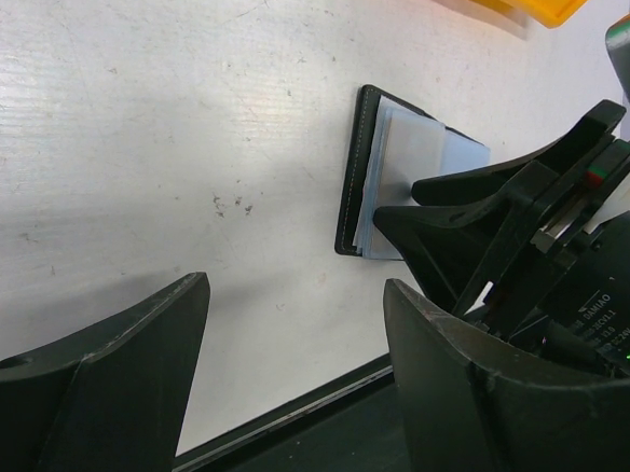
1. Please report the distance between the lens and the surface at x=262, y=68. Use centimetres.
21.0 centimetres
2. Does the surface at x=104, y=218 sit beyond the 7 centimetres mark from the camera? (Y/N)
Y
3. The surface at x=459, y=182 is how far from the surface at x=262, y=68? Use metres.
0.126 metres
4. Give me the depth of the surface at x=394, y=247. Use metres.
0.282 metres
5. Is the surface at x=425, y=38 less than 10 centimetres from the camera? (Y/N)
N
